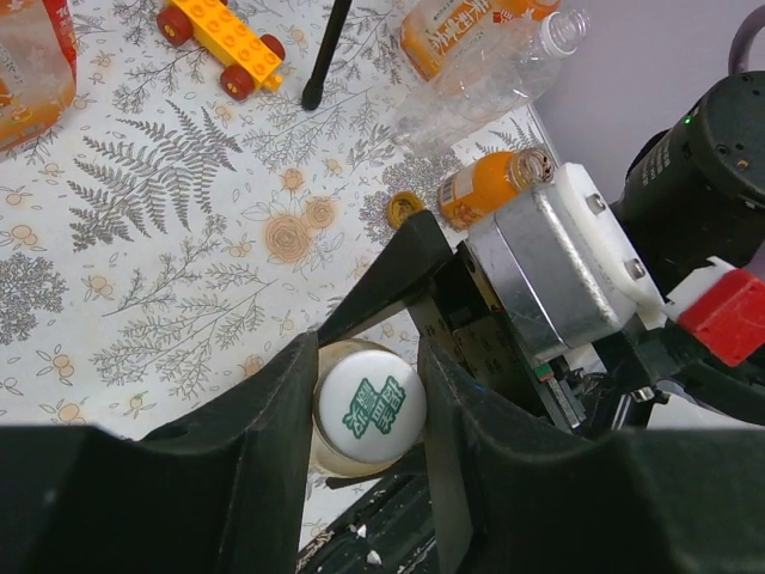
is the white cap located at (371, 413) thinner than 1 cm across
No.
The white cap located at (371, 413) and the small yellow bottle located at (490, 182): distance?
360 mm.
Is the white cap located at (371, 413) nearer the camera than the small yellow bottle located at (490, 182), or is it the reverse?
The white cap.
